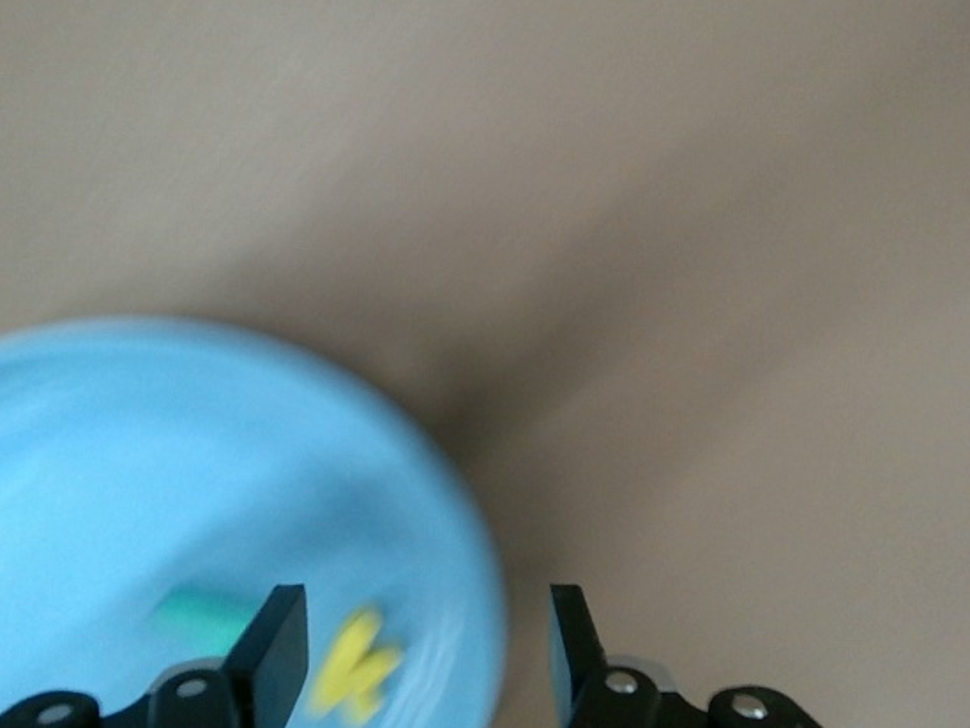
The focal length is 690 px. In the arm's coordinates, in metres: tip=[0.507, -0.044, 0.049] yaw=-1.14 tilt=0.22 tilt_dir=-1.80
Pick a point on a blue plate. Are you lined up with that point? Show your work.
Blue plate: at (101, 467)
Going straight down, the gripper lands at: (410, 536)
Gap right in the image ≈ -0.085 m
Gap up in the image ≈ 0.027 m
Image right, in the arm's axes = (cos(yaw), sin(yaw)) = (cos(-1.14), sin(-1.14)) = (0.418, -0.909)
Image up, in the arm's axes = (-sin(yaw), cos(yaw)) = (0.909, 0.418)
Move = gap right × image right + gap up × image up = -0.085 × (0.418, -0.909) + 0.027 × (0.909, 0.418) = (-0.011, 0.089) m
Target = tip + move = (0.507, -0.044) + (-0.011, 0.089) = (0.496, 0.045) m
Distance to move = √((-0.011)² + 0.089²) = 0.090 m
Lined up (within 0.02 m)? 0.090 ≥ 0.02, so no
